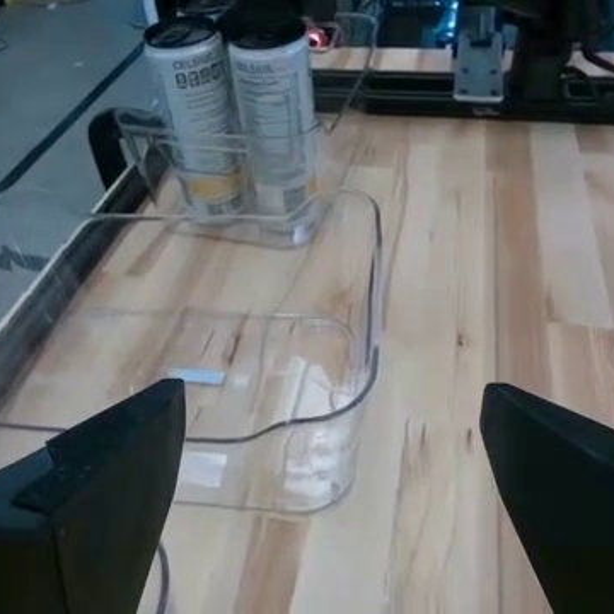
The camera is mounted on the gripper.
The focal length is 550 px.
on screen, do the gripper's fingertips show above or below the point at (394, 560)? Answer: In the image, the gripper's fingertips are above the point at (394, 560).
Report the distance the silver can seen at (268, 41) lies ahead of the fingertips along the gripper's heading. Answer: Around 32.0 cm forward.
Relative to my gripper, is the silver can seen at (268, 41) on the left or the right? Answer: Confirmed: left.
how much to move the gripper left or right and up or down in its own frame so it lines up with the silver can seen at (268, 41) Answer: It's 2.4 cm left and 10.1 cm up in the gripper's frame.
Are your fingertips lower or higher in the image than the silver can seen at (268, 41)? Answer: In the image, the fingertips appear lower than the silver can seen at (268, 41).
